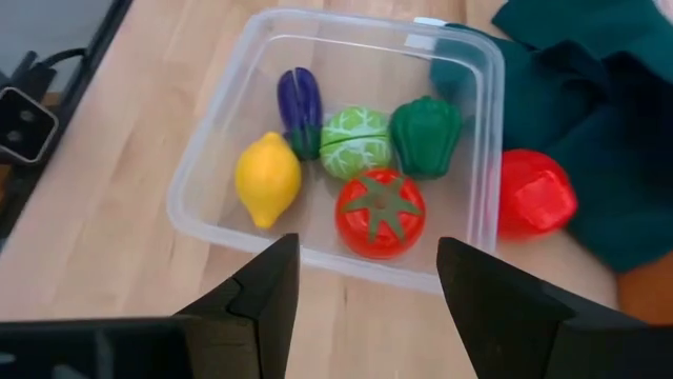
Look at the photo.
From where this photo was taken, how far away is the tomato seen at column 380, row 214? 19.2 centimeters
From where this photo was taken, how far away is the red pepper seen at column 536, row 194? 19.1 centimeters
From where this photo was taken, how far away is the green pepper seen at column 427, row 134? 21.9 centimeters
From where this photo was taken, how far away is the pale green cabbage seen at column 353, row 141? 21.9 centimeters
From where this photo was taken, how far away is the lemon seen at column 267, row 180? 21.4 centimeters
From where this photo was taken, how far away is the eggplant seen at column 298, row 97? 24.1 centimeters
